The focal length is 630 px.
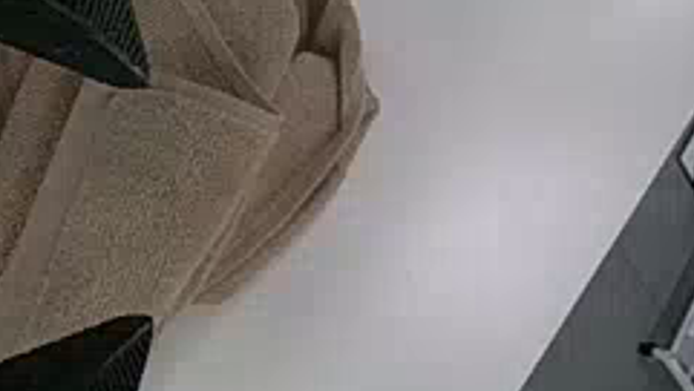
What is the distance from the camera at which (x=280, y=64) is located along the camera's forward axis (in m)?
0.35

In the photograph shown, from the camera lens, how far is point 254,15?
1.157 ft

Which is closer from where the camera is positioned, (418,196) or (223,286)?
(223,286)

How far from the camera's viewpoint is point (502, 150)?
454 mm

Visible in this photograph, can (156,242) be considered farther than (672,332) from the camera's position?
No

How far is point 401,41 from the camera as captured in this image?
1.343 ft

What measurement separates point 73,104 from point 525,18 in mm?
331

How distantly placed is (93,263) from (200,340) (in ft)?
0.24

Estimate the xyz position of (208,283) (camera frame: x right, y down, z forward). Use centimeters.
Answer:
(-7.2, 4.6, 33.2)

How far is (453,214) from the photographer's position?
429 millimetres

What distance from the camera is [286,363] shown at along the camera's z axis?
363 mm

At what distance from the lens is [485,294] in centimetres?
44.0

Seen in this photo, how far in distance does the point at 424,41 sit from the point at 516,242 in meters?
0.16

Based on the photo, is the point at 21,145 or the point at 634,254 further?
the point at 634,254

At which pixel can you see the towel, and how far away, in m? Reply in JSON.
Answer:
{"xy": [122, 211], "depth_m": 0.298}

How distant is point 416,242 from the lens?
1.352 feet

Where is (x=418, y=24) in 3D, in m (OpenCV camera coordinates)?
(0.049, -0.115, 0.418)

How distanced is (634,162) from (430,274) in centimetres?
24.0
